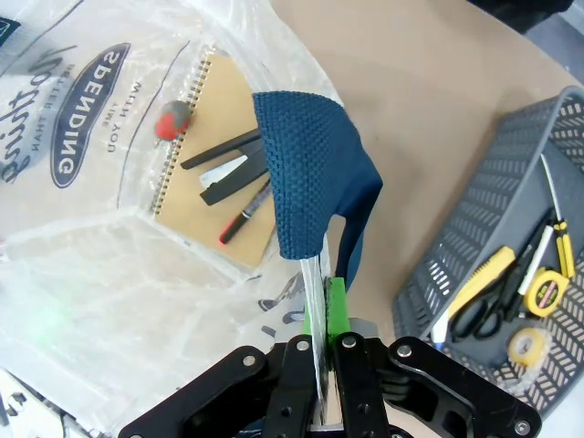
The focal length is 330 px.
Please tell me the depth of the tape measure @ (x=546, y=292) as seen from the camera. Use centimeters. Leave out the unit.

29.0

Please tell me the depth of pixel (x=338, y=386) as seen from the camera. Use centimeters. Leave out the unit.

8.5

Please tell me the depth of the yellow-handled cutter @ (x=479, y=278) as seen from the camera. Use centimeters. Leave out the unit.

29.9

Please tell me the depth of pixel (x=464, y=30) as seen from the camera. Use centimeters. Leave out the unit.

27.7

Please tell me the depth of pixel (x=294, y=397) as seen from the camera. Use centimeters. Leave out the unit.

8.3

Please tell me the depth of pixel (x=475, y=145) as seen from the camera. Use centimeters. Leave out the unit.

29.9

